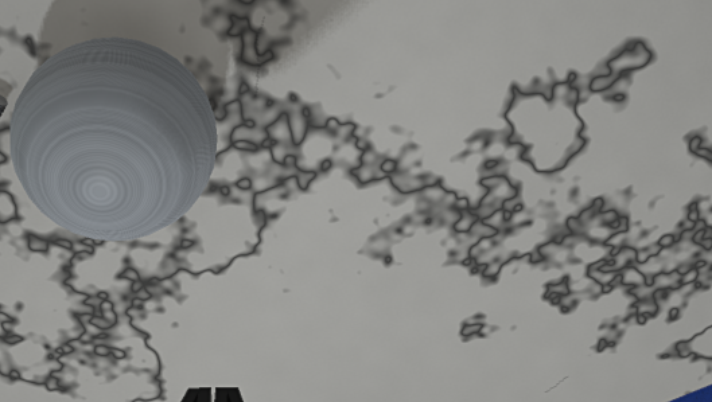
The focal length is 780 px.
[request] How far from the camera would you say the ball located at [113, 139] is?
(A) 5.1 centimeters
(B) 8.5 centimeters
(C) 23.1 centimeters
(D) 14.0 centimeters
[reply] D
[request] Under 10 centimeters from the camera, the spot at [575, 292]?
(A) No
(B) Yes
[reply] A
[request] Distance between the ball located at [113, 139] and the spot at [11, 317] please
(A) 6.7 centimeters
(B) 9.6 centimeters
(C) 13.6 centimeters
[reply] B
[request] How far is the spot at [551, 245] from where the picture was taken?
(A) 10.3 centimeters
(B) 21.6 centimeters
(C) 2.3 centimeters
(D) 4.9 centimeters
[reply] B
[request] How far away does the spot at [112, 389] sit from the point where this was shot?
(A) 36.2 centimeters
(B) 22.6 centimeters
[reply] B
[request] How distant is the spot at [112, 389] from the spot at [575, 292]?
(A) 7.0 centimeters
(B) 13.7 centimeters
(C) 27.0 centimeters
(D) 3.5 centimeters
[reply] B
